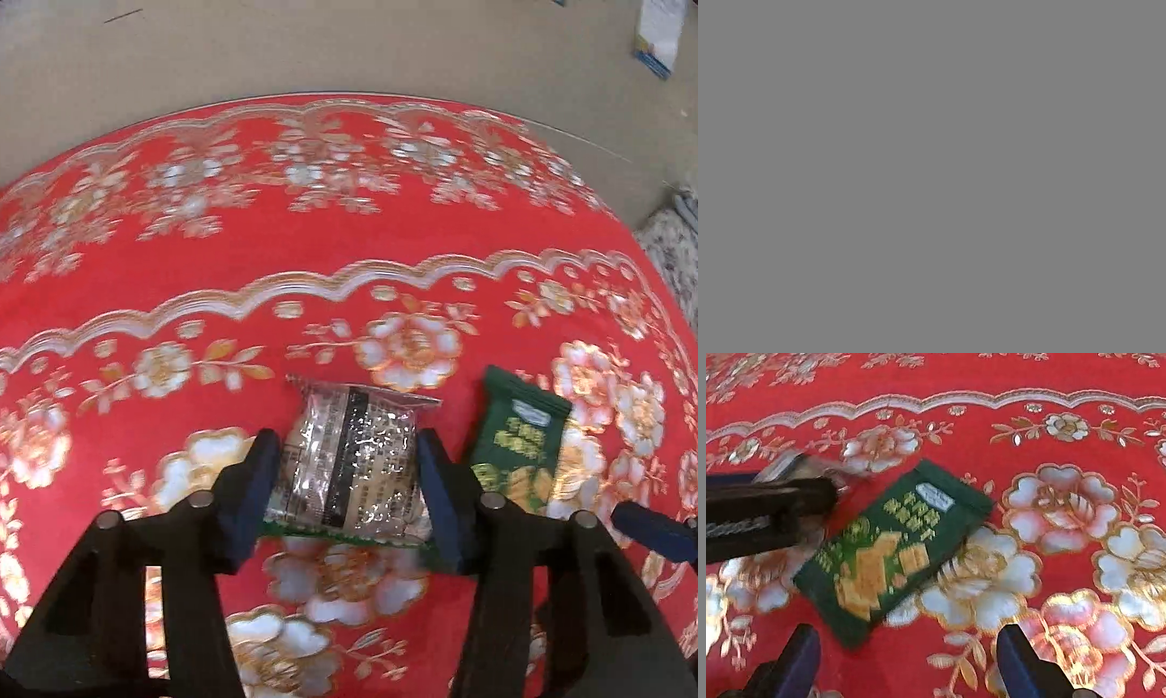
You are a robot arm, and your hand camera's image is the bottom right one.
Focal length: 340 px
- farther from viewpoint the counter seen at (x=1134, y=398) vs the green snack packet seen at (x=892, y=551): counter
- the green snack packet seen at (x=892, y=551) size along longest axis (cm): 9.5
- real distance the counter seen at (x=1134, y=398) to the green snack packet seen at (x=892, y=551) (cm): 20.1
